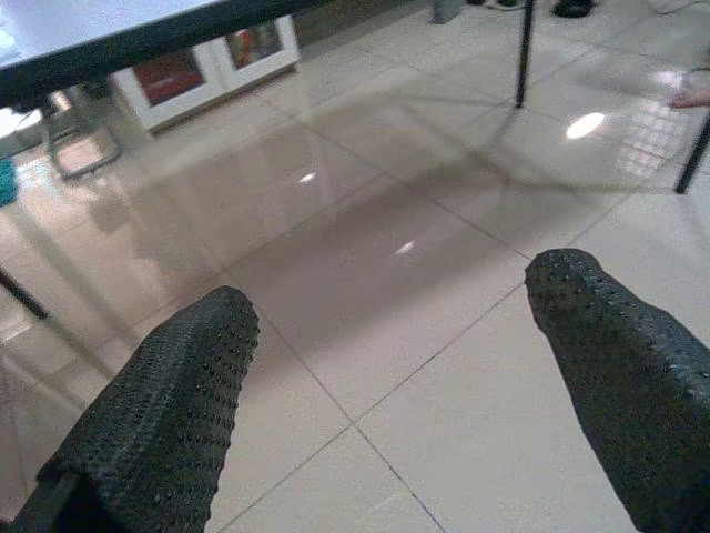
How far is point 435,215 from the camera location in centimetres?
105.9

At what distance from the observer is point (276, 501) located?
0.697 metres

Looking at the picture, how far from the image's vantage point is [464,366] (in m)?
0.798

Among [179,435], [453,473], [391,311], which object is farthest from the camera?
[391,311]

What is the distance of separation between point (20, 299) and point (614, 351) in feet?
3.792

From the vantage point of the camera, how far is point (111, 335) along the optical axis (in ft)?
3.102

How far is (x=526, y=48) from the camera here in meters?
1.230

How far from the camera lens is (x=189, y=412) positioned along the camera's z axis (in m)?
0.066

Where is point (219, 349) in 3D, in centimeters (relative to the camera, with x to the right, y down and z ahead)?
(-2.4, 1.5, 7.8)

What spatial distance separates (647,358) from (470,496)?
68.5cm

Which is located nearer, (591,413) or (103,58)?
(591,413)

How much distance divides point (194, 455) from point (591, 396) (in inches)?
2.50

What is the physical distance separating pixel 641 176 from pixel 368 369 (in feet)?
2.631

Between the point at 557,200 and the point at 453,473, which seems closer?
the point at 453,473

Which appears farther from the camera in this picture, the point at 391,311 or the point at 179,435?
the point at 391,311

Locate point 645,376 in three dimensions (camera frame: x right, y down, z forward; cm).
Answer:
(4.1, 1.6, 6.4)

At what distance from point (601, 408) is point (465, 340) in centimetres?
78.5

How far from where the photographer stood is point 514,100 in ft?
4.522

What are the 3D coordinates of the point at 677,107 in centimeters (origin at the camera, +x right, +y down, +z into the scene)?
(87.8, -43.1, 123.3)

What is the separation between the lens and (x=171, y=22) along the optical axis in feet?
1.221

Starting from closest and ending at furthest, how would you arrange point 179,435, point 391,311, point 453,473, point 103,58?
point 179,435, point 103,58, point 453,473, point 391,311

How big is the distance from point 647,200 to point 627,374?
44.43 inches

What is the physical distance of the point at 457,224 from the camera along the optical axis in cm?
102.7
